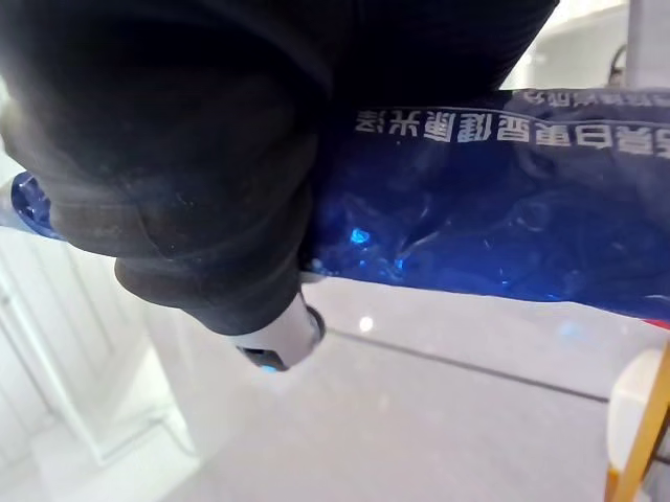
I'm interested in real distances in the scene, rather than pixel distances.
> How far do you reckon the spot at (x=95, y=207) is from the spot at (x=141, y=226)?
1.1 centimeters
> Estimate depth: the spot at (x=248, y=350).
11.7 centimeters
> what's the real distance the spot at (x=197, y=271) to the spot at (x=412, y=123)
6.7 centimeters
